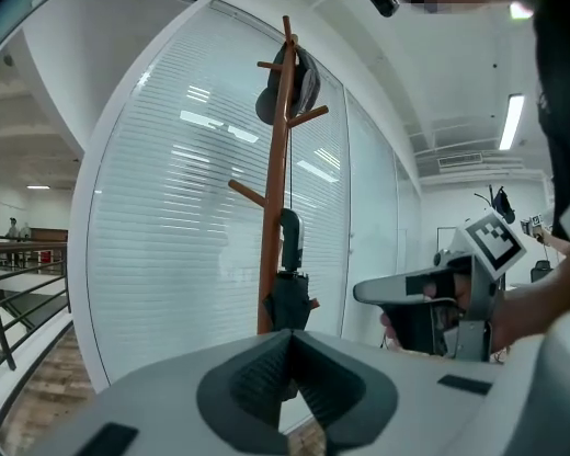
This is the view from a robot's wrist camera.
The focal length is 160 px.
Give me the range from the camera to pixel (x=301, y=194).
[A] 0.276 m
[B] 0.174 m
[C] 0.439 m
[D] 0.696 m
[D]

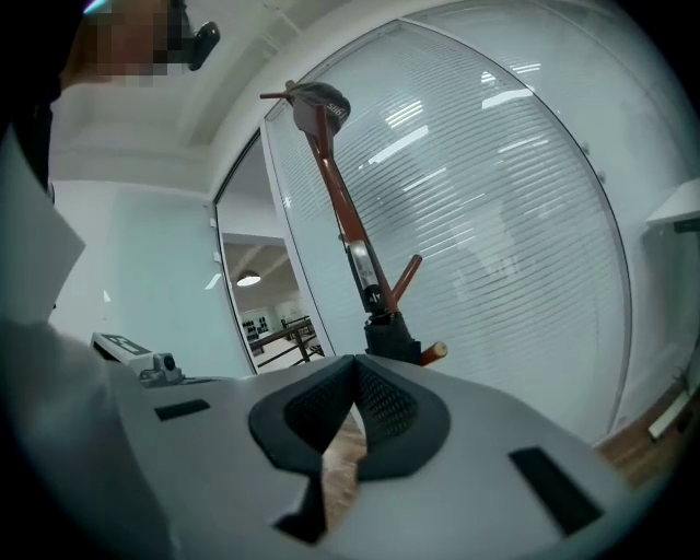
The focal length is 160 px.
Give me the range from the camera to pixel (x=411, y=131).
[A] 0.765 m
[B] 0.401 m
[B]

